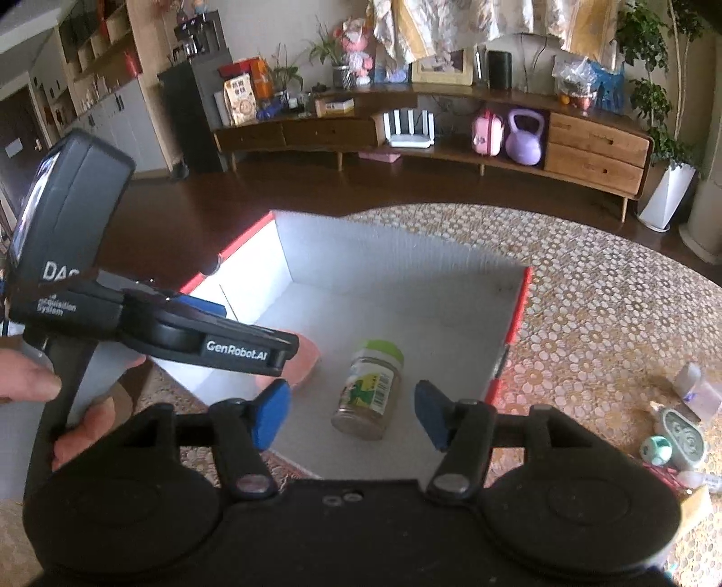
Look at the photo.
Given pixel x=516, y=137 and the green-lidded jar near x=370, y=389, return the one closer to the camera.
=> green-lidded jar near x=370, y=389
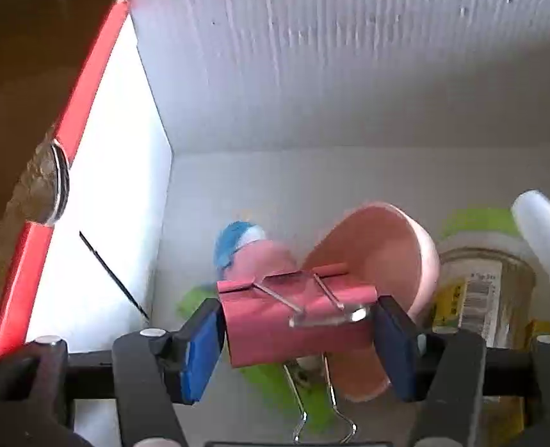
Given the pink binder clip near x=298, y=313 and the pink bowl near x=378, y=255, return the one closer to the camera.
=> pink binder clip
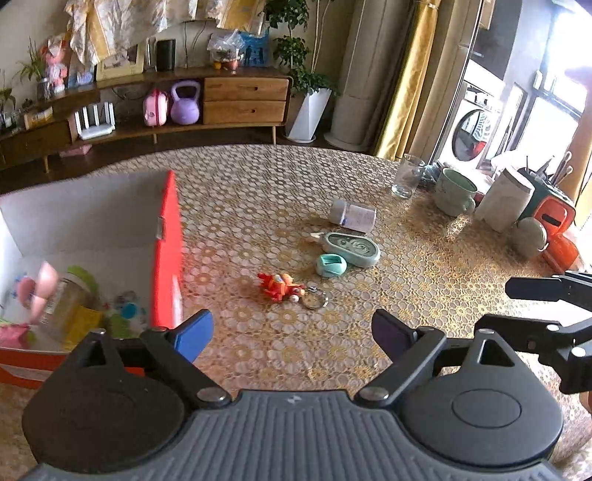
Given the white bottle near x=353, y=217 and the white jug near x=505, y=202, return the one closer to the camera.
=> white bottle
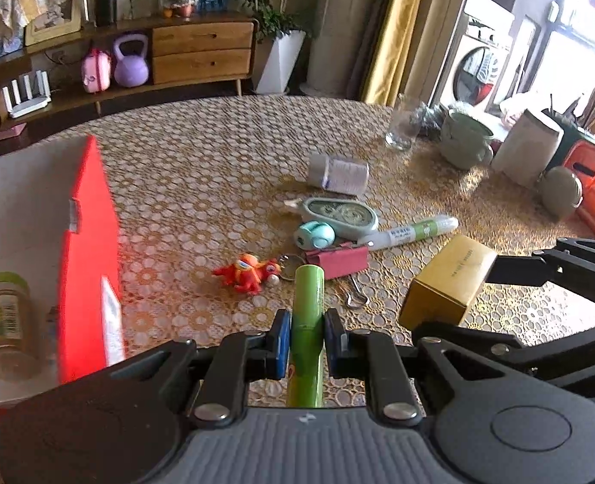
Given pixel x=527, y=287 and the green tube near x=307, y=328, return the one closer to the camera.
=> green tube near x=307, y=328
